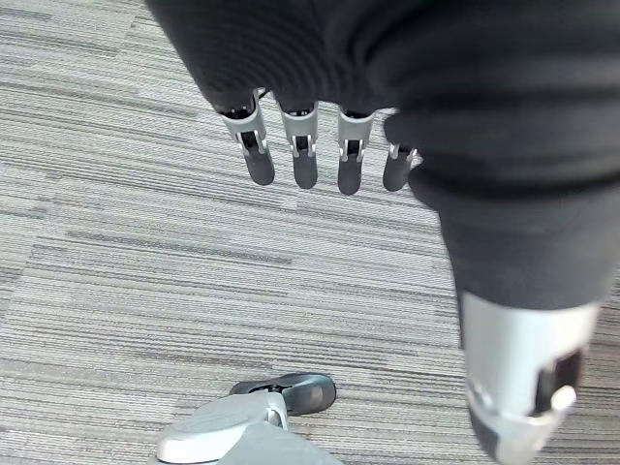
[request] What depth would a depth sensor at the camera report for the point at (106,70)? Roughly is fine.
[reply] 65 centimetres.
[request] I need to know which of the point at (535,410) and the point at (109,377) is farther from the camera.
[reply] The point at (109,377).
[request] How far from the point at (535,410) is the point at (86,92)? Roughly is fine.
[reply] 86 centimetres.
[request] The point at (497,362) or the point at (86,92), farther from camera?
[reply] The point at (86,92).
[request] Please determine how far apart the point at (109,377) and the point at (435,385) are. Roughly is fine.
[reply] 58 centimetres.
